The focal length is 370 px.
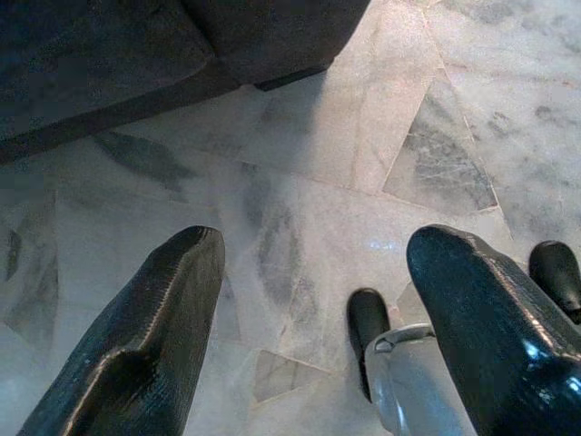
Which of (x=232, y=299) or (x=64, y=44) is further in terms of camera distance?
(x=232, y=299)

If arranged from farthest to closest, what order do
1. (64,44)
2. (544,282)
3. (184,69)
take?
(544,282)
(184,69)
(64,44)

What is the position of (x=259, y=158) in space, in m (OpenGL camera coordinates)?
(-0.063, 0.105, -0.666)

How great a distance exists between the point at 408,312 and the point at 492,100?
0.390 metres

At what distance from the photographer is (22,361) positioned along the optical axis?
0.725m

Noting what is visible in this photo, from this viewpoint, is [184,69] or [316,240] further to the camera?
[316,240]

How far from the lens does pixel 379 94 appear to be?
64.8cm

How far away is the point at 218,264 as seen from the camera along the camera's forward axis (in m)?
0.100

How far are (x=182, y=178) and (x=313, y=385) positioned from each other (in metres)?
0.440

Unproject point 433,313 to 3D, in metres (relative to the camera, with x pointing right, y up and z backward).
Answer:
(0.037, -0.025, -0.097)

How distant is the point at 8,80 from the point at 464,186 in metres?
0.628

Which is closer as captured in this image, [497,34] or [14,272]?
[497,34]

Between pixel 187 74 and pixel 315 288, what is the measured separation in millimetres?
402

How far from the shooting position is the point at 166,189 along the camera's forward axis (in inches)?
27.12

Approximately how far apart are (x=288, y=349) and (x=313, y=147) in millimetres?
359

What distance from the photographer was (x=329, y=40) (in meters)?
0.486

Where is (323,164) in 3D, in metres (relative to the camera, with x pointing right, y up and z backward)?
(0.052, 0.092, -0.654)

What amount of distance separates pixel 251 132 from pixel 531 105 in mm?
484

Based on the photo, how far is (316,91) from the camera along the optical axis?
2.158 ft

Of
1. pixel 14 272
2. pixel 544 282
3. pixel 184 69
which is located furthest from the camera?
pixel 14 272

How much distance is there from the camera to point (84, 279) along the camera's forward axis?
71.2 cm

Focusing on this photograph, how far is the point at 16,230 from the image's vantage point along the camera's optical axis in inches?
28.99

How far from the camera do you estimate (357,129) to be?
650mm
